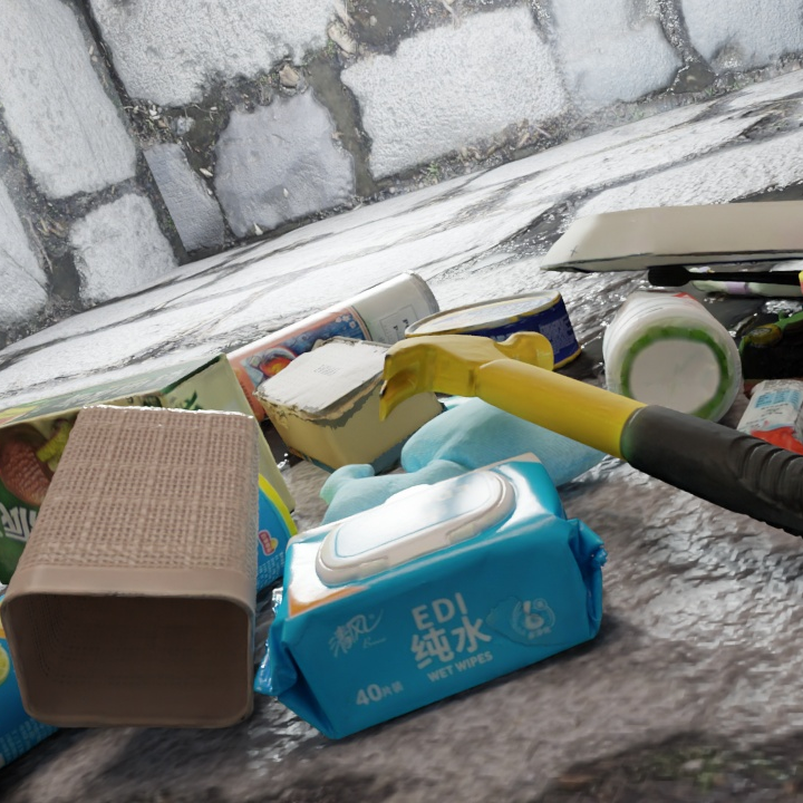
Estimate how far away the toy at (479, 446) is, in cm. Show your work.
Edge pixels: (322, 498), (602, 453)
Actual size parallel to the image plane ≈ 15.3 cm
Size in the image = √((602 - 322)² + (498 - 453)²) = 284 px
Focal length ≈ 1020 px
Depth = focal length · actual size / size in the image = 1020 · 15.3 / 284 = 55.0 cm
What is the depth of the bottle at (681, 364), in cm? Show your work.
Edge pixels: (602, 357), (740, 357)
Actual size parallel to the image plane ≈ 8.1 cm
Size in the image = 740 - 602 = 138 px
Depth = focal length · actual size / size in the image = 1020 · 8.1 / 138 = 59.9 cm
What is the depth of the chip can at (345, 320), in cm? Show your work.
Edge pixels: (241, 387), (434, 295)
Actual size parallel to the image plane ≈ 19.5 cm
Size in the image = √((434 - 241)² + (387 - 295)²) = 214 px
Depth = focal length · actual size / size in the image = 1020 · 19.5 / 214 = 92.9 cm
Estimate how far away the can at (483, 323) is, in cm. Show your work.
Edge pixels: (419, 320), (579, 353)
Actual size parallel to the image plane ≈ 12.8 cm
Size in the image = √((579 - 419)² + (353 - 320)²) = 163 px
Depth = focal length · actual size / size in the image = 1020 · 12.8 / 163 = 80.1 cm
